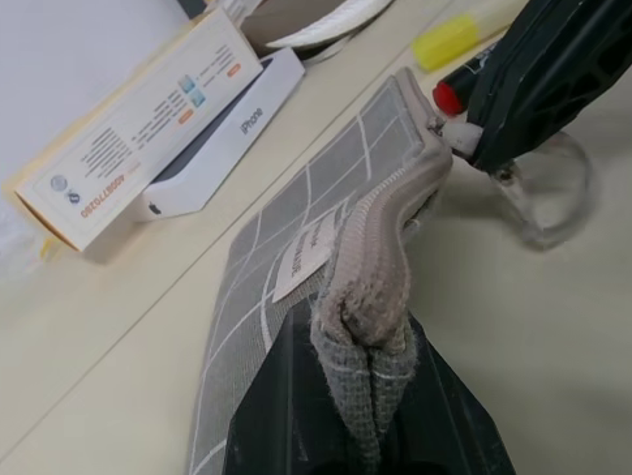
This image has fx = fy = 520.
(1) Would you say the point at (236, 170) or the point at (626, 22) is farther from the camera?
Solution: The point at (236, 170).
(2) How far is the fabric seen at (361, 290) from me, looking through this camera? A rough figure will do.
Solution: About 68 mm.
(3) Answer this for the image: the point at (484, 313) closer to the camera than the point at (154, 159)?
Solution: Yes.
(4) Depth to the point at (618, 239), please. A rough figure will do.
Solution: About 148 mm.
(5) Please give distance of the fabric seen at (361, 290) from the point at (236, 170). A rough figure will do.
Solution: About 326 mm.
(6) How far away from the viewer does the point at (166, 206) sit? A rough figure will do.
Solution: About 377 mm.
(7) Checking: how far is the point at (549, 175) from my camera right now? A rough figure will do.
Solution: About 184 mm.
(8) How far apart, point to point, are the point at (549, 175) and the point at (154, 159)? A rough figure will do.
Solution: About 282 mm.
